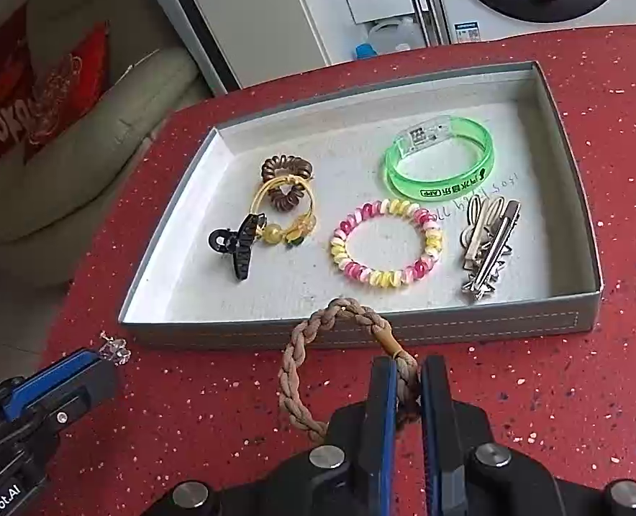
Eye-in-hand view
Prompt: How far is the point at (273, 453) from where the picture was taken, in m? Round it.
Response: 0.22

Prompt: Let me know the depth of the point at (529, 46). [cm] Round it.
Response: 36

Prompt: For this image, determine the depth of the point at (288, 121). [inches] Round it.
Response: 15

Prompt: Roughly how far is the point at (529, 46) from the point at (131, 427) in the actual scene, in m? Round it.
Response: 0.47

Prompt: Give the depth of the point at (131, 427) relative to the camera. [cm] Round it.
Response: 27

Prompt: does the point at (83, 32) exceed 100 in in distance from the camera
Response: no

